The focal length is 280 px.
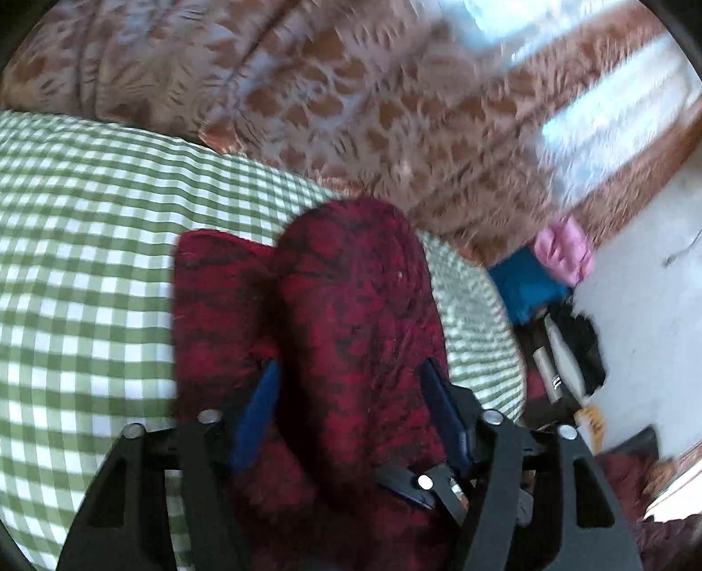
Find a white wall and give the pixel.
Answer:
(641,286)

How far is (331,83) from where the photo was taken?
12.81 inches

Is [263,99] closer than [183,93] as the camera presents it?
No

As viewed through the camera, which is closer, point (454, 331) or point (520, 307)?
point (454, 331)

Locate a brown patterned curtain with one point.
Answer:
(349, 106)

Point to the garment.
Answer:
(349,317)

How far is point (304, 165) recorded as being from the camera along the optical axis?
1.550ft

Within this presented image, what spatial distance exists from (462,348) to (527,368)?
52.2cm

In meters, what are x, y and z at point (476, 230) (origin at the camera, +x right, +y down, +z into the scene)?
(0.388, -0.173, 0.782)

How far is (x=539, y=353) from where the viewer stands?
2.633 feet

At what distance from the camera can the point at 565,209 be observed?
0.654 metres

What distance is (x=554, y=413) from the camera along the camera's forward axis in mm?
694

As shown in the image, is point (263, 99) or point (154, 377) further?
point (263, 99)

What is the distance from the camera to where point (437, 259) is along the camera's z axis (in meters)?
0.687

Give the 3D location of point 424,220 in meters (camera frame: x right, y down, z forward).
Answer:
(0.203, -0.181, 0.735)

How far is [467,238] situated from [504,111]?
0.492 m

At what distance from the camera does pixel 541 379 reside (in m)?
0.752

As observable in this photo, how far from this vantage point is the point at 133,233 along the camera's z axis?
193mm

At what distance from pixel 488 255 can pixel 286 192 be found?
75.5 centimetres

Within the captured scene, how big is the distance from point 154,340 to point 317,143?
1.315ft
